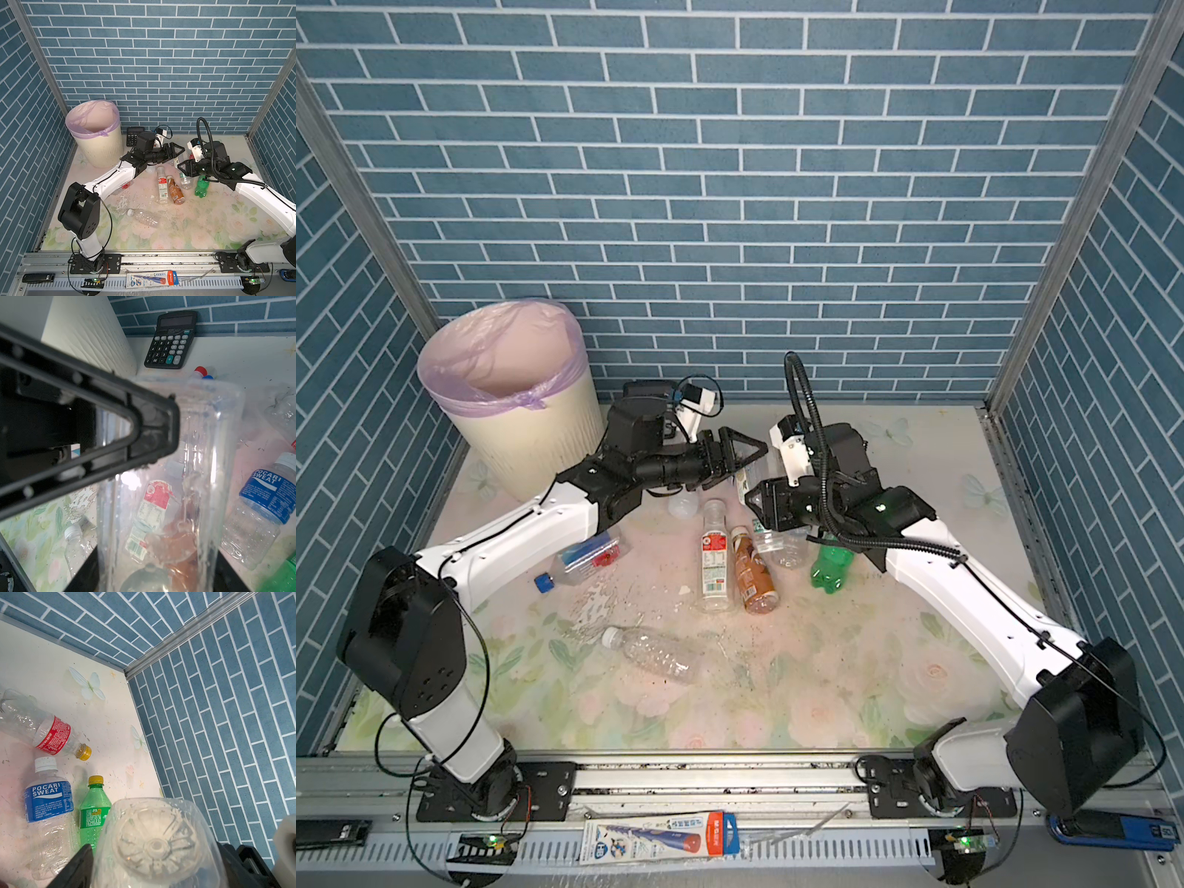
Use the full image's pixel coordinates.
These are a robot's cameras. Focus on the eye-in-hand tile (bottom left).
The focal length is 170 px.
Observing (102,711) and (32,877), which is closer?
(32,877)

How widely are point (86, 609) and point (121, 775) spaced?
15.40 inches

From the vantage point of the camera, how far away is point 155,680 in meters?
0.695

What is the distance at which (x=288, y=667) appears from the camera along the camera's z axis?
493 mm

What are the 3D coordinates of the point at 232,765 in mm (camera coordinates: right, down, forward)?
(302, 87, 579)

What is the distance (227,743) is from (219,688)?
0.599 ft

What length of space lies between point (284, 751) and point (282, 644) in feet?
0.963

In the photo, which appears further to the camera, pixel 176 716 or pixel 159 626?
pixel 176 716

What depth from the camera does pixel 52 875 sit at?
0.256m

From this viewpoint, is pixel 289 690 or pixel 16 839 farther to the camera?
pixel 289 690

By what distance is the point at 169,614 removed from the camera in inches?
20.68

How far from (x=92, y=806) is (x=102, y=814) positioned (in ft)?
0.079

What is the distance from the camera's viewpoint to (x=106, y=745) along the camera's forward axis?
0.460 metres

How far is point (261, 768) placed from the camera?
53.9 cm

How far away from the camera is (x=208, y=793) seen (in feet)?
2.058

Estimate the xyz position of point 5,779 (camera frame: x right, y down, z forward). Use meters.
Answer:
(-0.217, 0.056, 0.253)

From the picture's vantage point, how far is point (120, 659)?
25.36 inches

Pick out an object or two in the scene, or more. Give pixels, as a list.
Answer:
- clear bottle (156, 843)
